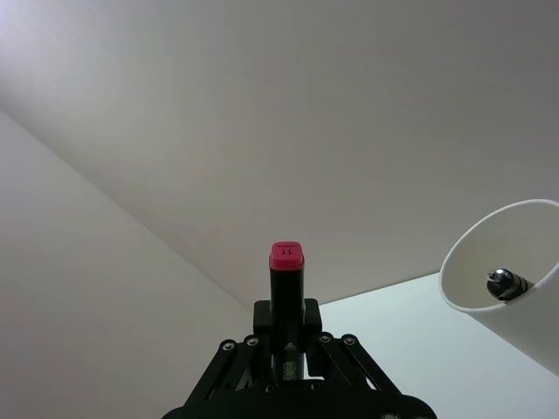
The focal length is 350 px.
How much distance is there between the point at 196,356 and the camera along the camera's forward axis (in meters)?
0.741

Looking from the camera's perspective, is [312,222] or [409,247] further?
[312,222]

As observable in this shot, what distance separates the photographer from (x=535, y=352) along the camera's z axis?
0.216 meters

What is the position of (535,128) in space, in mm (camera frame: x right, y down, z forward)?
(216, -68, 286)

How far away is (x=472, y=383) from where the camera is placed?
0.325 m

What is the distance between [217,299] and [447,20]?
706mm

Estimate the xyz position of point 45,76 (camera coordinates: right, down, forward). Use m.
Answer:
(-0.395, -0.227, 0.579)

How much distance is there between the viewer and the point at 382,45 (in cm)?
29.6

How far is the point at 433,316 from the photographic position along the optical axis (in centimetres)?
42.3

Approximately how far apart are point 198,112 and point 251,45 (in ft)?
0.469

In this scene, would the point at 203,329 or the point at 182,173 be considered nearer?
the point at 182,173

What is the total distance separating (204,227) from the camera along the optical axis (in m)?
0.719

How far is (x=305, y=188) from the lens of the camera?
480mm

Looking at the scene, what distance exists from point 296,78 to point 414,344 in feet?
1.134

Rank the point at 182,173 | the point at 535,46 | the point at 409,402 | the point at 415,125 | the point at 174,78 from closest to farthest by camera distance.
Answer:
the point at 409,402 < the point at 535,46 < the point at 415,125 < the point at 174,78 < the point at 182,173

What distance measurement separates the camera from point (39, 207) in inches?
27.85

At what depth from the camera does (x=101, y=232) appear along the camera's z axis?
2.442 feet

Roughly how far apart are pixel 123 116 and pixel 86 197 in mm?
290

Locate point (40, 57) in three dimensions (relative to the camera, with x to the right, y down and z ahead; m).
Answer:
(-0.380, -0.245, 0.545)

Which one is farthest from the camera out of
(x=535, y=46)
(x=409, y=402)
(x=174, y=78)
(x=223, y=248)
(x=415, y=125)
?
(x=223, y=248)

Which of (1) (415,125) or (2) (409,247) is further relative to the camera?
(2) (409,247)

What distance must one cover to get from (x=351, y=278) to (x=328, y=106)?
32.8cm

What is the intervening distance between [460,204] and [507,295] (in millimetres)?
217
